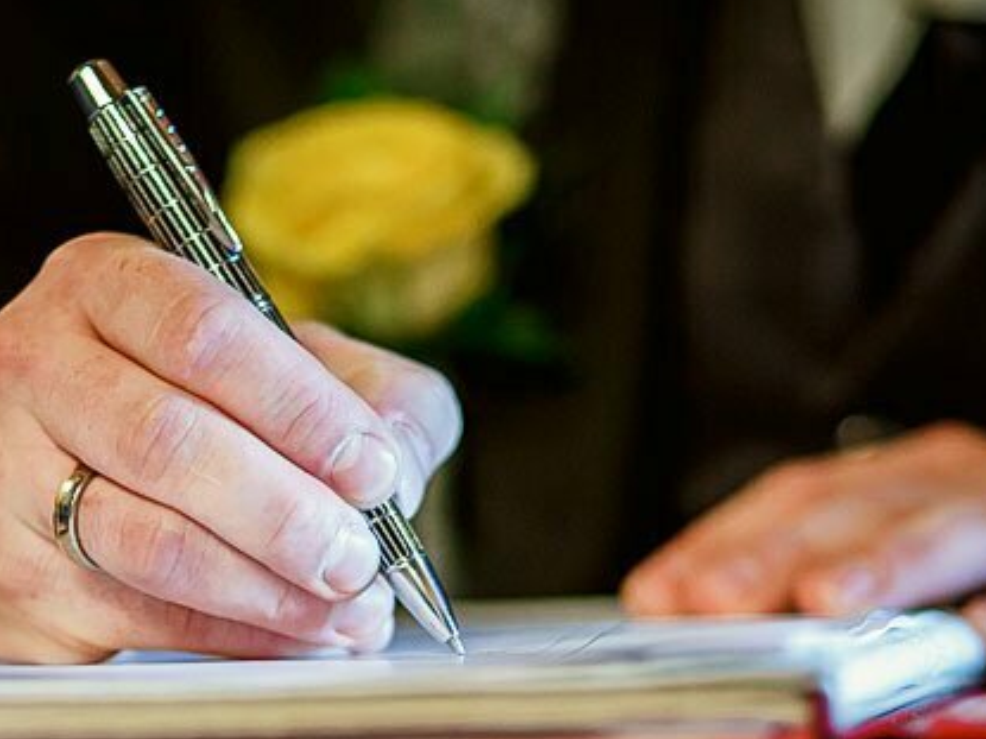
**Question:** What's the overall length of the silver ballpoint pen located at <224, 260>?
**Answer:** 12.9 cm

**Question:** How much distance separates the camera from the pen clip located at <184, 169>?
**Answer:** 53.0 cm

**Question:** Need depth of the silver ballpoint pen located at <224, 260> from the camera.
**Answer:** 53.6 cm

